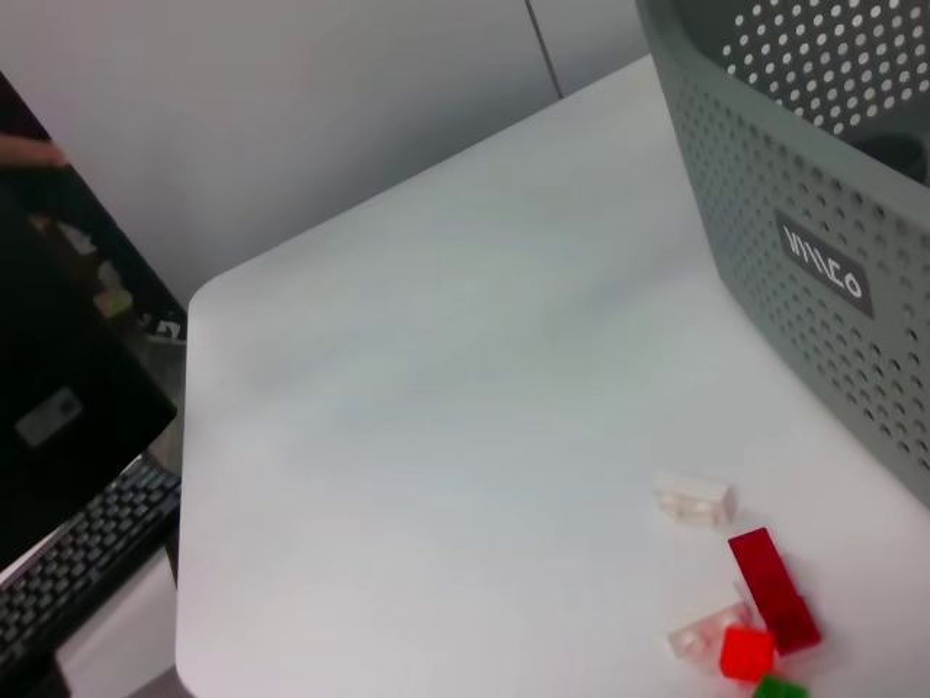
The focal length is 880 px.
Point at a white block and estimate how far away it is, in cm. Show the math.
Position in the image: (695, 499)
Opposite edges: (655, 495), (735, 506)
Span in the image = sqrt((735 - 655)^2 + (506 - 495)^2) = 81 px
Physical span: about 3.4 cm
Distance = focal length * physical span / span in the image = 880 * 3.4 / 81 = 36.9 cm
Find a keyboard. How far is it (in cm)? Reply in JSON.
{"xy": [79, 567], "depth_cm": 79.8}
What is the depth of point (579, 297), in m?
0.51
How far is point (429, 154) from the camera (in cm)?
77.1
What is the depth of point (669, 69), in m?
0.35
